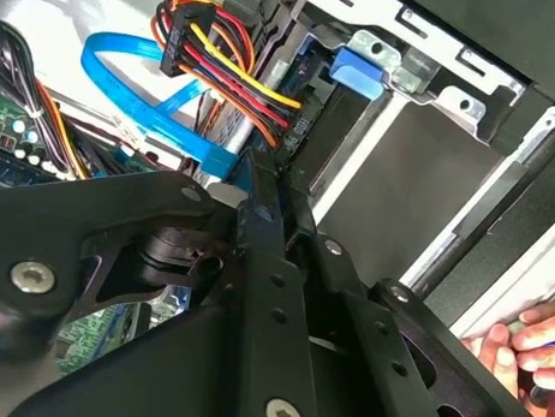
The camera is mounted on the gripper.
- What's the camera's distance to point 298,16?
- Approx. 17.0 centimetres
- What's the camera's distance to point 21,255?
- Approx. 7.2 centimetres
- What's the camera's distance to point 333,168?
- Approx. 17.3 centimetres
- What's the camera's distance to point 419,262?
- Approx. 17.9 centimetres
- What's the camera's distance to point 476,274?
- Approx. 17.5 centimetres
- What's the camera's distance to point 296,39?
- Approx. 16.5 centimetres
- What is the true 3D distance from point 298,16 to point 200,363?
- Approx. 13.4 centimetres
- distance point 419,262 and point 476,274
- Approx. 1.9 centimetres
